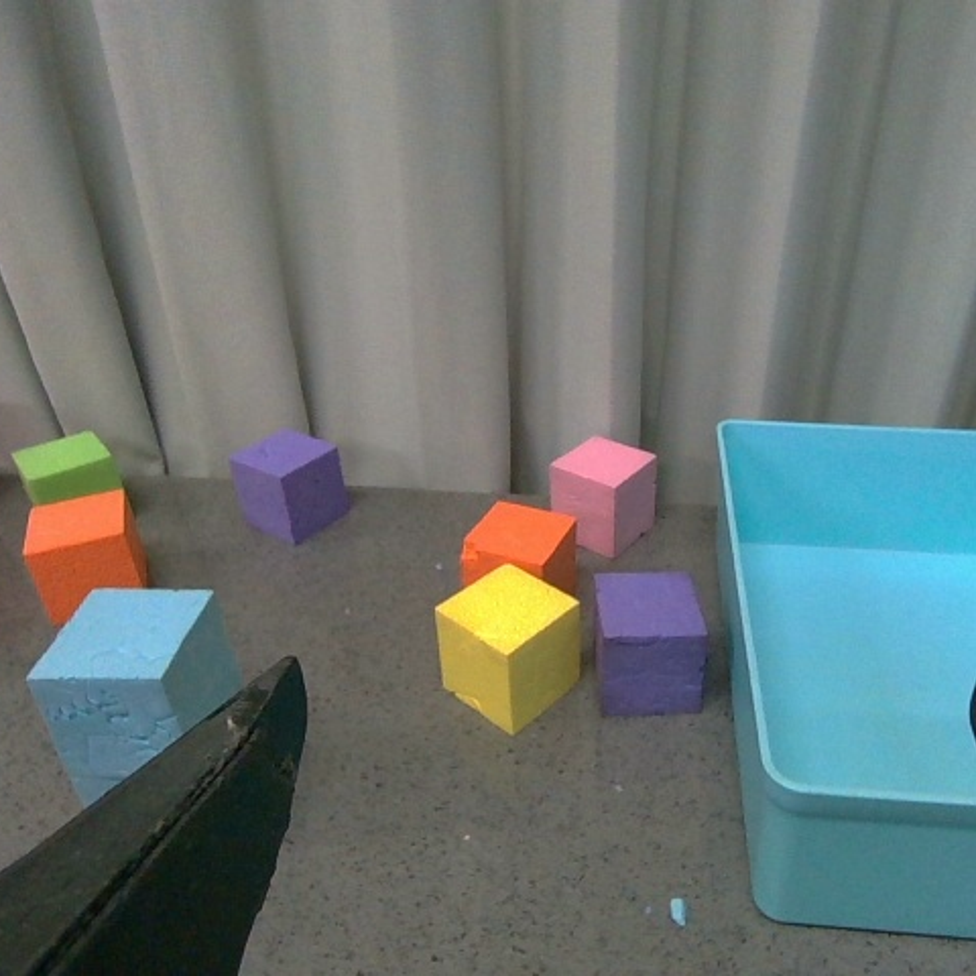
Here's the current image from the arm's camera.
**Question:** If the photo were rotated 180 degrees, which side would the teal bin seen at 891,558 end up on, right or left?
**Answer:** left

**Question:** Ignoring the half of the frame that the part of the teal bin seen at 891,558 is missing from, which half remains to look at, right or left?
**Answer:** right

